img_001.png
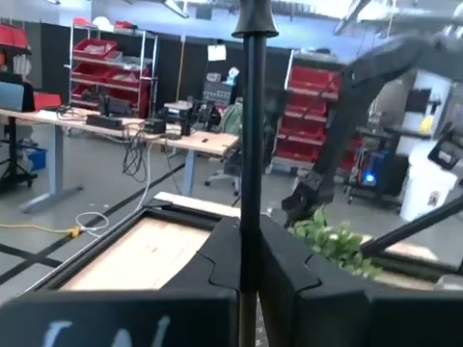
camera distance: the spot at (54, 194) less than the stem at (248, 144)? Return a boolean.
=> False
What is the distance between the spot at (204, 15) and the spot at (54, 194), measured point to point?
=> Around 3.26 metres.
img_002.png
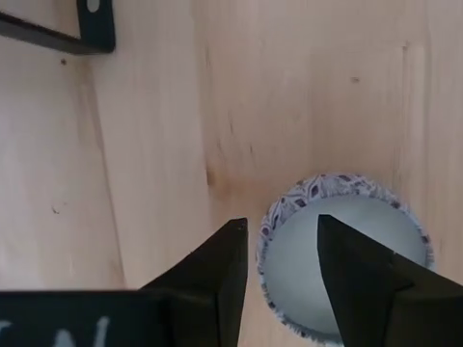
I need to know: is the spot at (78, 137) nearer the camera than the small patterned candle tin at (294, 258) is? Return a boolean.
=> False
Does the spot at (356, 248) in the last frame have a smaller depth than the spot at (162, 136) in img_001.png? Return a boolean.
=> True
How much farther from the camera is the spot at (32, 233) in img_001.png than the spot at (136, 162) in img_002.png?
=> 1.97 metres.
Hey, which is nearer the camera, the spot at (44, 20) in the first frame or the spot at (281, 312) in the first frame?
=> The spot at (281, 312) in the first frame.
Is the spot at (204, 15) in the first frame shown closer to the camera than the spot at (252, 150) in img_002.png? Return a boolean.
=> False
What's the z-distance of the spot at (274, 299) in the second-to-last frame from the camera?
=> Around 0.07 metres.
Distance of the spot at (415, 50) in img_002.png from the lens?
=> Around 0.12 metres.
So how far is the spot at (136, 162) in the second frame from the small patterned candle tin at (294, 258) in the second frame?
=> Around 0.08 metres.
